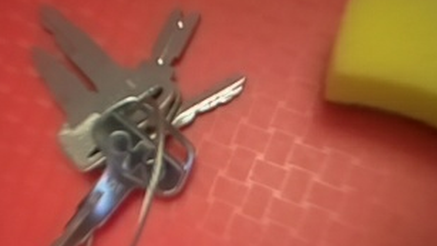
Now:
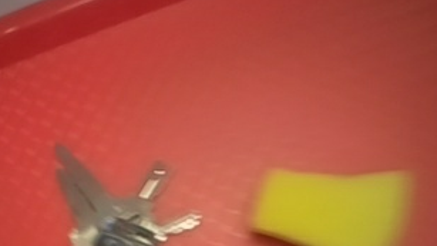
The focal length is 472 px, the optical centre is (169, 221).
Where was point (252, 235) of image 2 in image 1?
[325, 105]
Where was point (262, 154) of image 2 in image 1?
out of view
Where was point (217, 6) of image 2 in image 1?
out of view
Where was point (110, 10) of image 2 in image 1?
out of view
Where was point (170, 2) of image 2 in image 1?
out of view
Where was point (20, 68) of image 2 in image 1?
out of view
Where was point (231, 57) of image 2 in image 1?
out of view
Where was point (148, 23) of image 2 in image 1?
out of view
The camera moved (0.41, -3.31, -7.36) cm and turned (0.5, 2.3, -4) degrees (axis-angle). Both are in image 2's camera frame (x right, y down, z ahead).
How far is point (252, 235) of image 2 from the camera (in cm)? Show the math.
Match in image 1: (325, 105)
Lens distortion: small
With the camera's turn undone = (325, 105) rotated by (-0.5, -2.3, 4) degrees = (311, 121)
Disparity in y = 121 - 235 = -114 px
Pixels from centre = 121 - 221 = -100 px
Depth = (focal length * move down - pixels from centre * move ahead) / disparity = (472 * (-3.31) - (-100) * (-7.36)) / (-114) = (-1562.32 - 736) / (-114) = -2298.32 / (-114) = 20.2 cm
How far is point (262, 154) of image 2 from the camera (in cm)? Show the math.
Match in image 1: out of view, so can't triangulate
Estimated depth: about 21.2 cm
